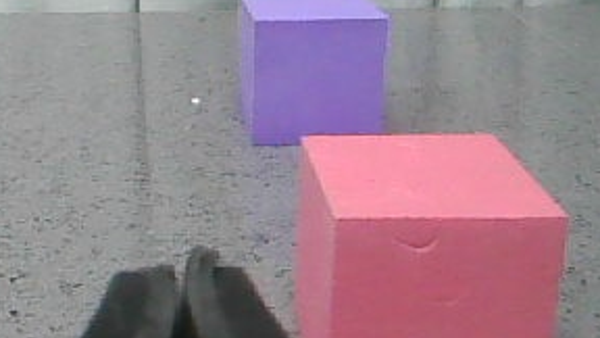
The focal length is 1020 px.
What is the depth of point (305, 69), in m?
0.460
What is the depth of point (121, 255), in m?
0.371
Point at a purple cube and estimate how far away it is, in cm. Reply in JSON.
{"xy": [311, 46], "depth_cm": 45.7}
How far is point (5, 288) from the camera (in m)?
0.348
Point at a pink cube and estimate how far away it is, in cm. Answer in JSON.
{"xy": [432, 238], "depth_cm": 25.9}
